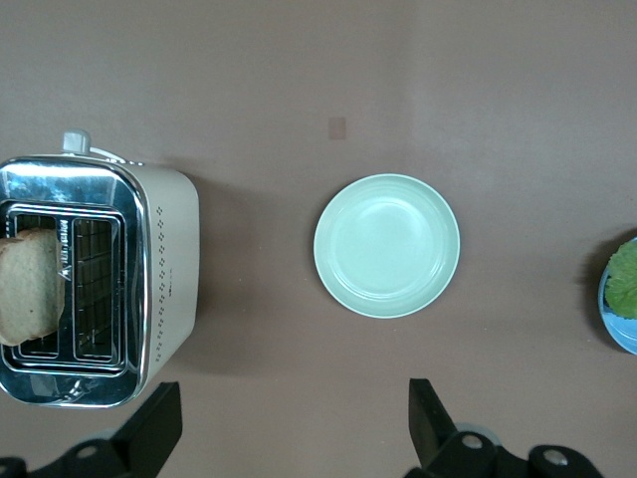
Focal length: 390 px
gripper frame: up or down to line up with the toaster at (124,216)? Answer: Move up.
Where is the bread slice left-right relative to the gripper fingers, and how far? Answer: Maybe 25.8 centimetres to the left.
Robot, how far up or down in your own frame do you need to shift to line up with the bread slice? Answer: It's 0.7 centimetres up.
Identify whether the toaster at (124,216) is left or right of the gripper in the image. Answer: Pretty sure it's left.
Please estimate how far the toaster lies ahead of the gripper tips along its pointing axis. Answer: Something like 19.6 centimetres.
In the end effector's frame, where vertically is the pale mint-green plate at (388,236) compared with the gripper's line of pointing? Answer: Target offset 3.9 centimetres up.
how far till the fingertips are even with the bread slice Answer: 19.1 centimetres ahead.
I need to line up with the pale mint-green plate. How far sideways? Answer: I'd say 10.3 centimetres to the right.
